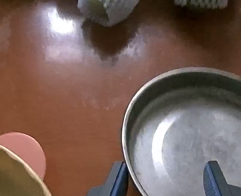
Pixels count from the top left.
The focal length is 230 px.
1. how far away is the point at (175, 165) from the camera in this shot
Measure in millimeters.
roughly 150 millimeters
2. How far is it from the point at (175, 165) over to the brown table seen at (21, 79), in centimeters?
roughly 14.8 centimeters
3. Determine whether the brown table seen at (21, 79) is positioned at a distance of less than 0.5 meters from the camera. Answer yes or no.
yes
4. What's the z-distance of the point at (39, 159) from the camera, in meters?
roughly 0.129 meters
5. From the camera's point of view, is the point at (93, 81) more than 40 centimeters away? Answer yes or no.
no
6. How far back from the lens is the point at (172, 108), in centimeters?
roughly 17.1 centimeters
